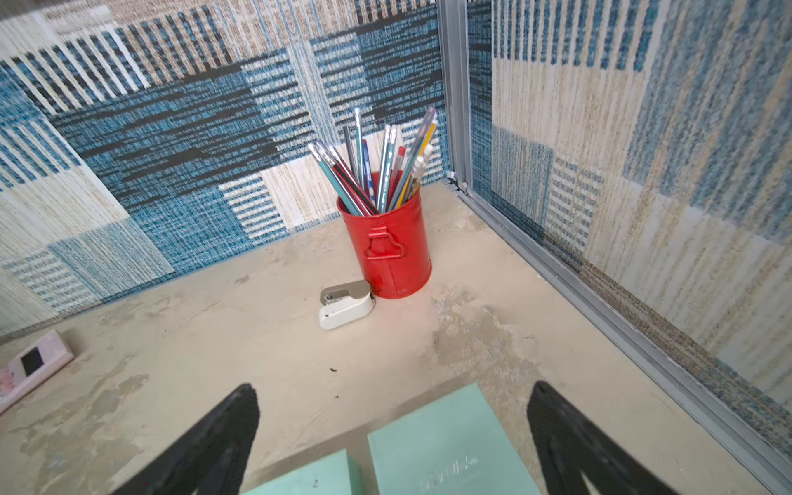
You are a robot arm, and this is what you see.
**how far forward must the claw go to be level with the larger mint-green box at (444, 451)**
Approx. 2.0 in.

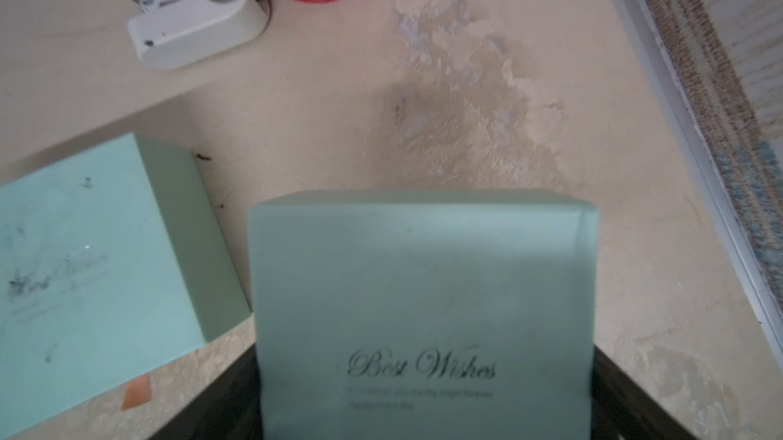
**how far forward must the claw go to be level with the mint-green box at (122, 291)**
Approx. 1.1 in.

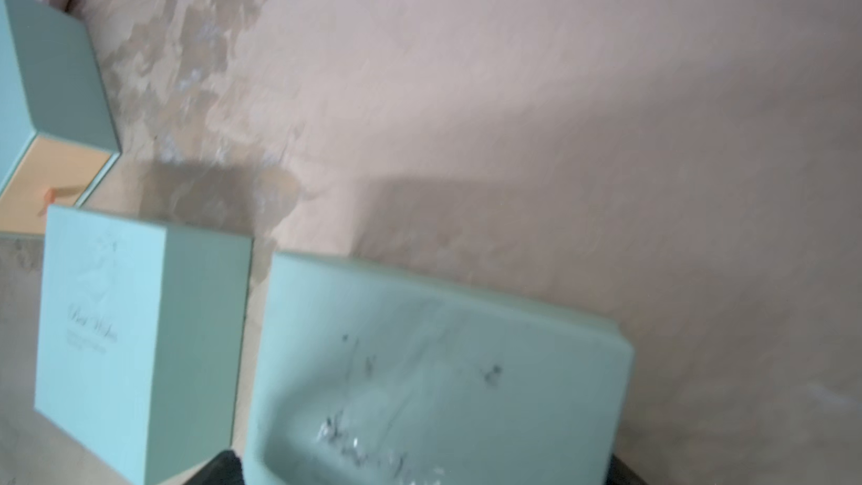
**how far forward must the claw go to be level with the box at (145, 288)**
Approx. 2.0 in.

